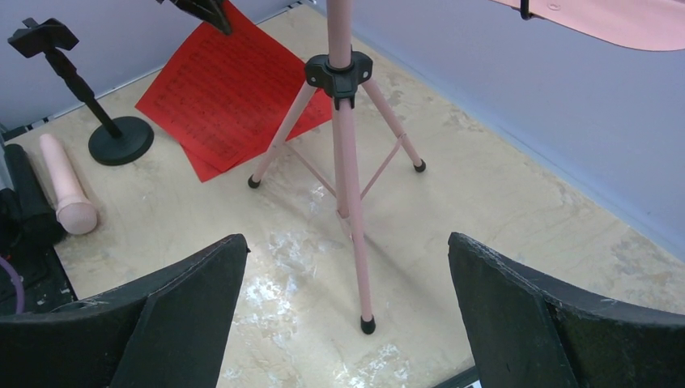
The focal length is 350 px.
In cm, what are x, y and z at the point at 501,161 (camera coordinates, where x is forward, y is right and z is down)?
(61.9, 28.3, -5.7)

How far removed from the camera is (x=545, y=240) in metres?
0.535

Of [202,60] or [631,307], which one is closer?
[631,307]

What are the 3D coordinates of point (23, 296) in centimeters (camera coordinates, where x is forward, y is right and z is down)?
(47.8, -43.3, 14.0)

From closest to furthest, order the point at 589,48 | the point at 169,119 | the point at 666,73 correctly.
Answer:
the point at 666,73 → the point at 589,48 → the point at 169,119

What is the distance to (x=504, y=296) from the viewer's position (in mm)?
95

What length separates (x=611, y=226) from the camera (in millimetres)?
546

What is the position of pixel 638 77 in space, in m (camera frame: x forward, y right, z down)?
(0.468, 0.404, -0.159)

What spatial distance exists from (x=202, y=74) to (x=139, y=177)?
8.27 inches

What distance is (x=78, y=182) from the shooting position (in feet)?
1.904

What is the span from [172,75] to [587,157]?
0.708 meters

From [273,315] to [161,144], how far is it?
38.9cm

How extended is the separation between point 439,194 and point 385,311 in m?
0.217

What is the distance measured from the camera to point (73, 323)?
5.7 centimetres

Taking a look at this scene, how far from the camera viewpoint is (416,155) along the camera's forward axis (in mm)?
554

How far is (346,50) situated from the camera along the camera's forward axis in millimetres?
294

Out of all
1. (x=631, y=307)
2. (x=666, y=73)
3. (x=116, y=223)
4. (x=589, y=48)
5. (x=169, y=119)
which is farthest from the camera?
(x=169, y=119)

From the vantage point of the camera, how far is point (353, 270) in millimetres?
516

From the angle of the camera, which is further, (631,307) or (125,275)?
(125,275)

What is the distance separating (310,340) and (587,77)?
0.555 metres

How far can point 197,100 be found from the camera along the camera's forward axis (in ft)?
1.995

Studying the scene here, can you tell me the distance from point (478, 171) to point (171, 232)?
51.9 cm

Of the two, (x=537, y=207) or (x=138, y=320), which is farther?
(x=537, y=207)
